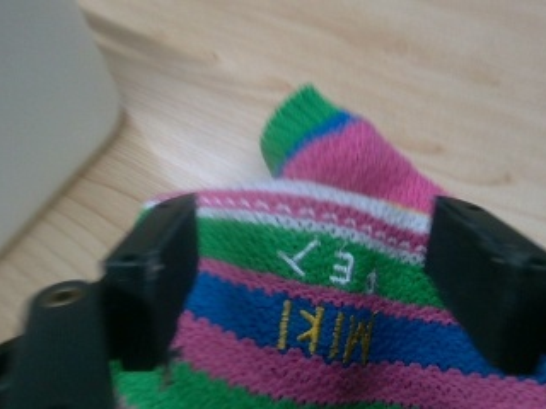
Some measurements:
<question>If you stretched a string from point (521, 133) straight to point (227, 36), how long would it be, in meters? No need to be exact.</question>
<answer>Estimated: 0.18 meters.</answer>
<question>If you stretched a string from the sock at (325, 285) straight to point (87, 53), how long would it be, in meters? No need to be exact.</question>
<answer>Estimated: 0.14 meters.</answer>
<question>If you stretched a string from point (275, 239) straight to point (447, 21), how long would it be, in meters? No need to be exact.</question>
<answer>Estimated: 0.21 meters.</answer>
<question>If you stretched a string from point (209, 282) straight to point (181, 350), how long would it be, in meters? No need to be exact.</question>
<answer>Estimated: 0.02 meters.</answer>
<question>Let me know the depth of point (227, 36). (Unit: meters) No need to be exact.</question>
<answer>Maybe 0.23 meters.</answer>
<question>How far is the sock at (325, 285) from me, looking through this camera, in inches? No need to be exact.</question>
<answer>Somewhere near 4 inches.</answer>
